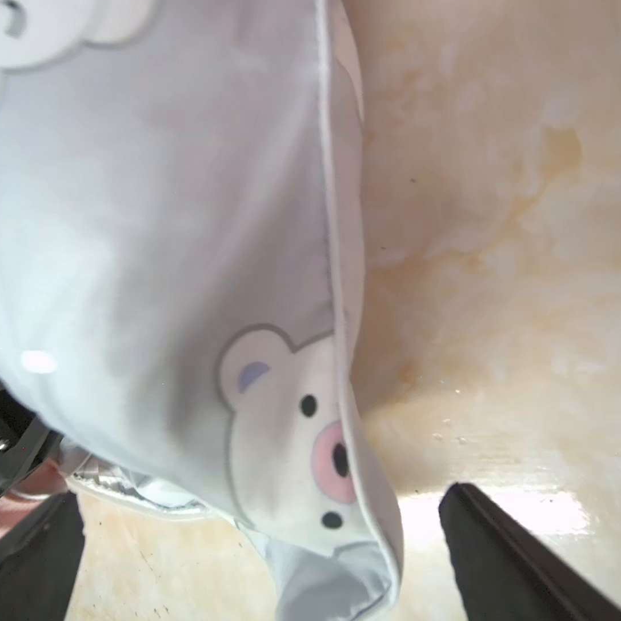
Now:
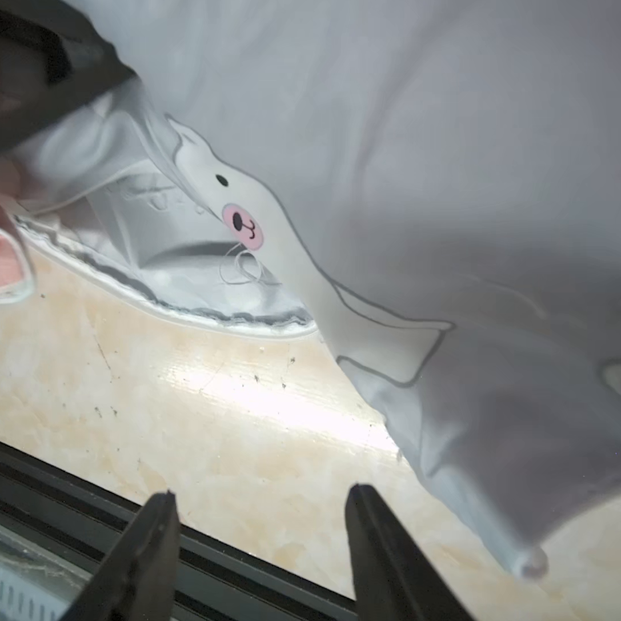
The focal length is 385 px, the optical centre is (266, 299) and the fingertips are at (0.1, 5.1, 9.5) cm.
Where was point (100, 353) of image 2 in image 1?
[143, 559]
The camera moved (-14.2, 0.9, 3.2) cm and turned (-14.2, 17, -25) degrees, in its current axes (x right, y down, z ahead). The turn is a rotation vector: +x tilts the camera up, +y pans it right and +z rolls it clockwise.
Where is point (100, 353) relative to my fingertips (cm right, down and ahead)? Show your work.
In image 1: (143, 559)
Lens distortion: small
Corrected for the turn = (143, 559) rotated by (14.2, -17, 25) degrees = (-65, 371)
Disparity in x = -65 - 100 = -165 px
Pixels from centre = -65 - 266 = -331 px
Depth = (focal length * move right - pixels from centre * move ahead) / disparity = (385 * (-14.2) - (-331) * 3.2) / (-165) = (-5467 - (-1059.2)) / (-165) = -4407.8 / (-165) = 26.7 cm
Right of the camera: about -11.5 cm
Down from the camera: about 3.5 cm
From the fingertips = (right, down, depth) - fingertips = (-11.5, 3.5, 26.7) - (0.1, 5.1, 9.5) = (-11.6, -1.6, 17.2) cm
Between the fingers? no
